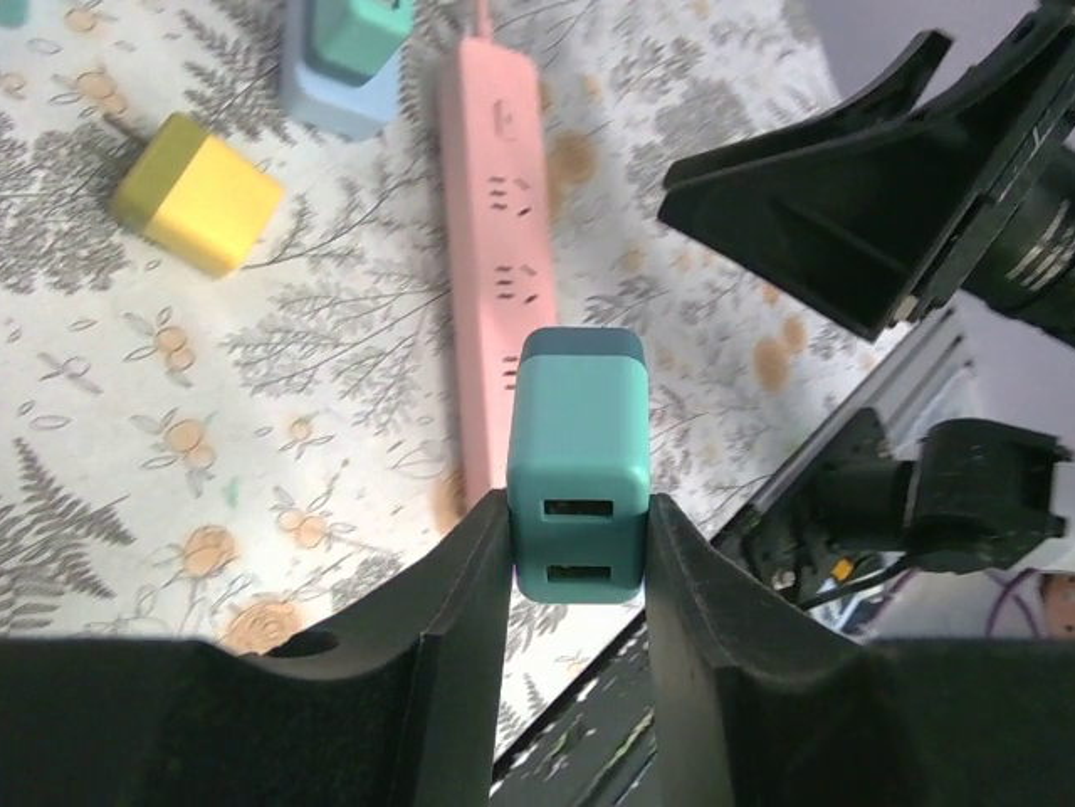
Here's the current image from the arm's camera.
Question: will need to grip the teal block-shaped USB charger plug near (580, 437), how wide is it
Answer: approximately 2.5 centimeters

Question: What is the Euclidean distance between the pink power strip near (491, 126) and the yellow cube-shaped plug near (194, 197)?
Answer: approximately 13.8 centimeters

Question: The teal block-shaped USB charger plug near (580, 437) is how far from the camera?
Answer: approximately 13.1 centimeters

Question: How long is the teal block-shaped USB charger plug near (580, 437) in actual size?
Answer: approximately 5.6 centimeters

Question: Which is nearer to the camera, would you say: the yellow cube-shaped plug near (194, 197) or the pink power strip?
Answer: the yellow cube-shaped plug

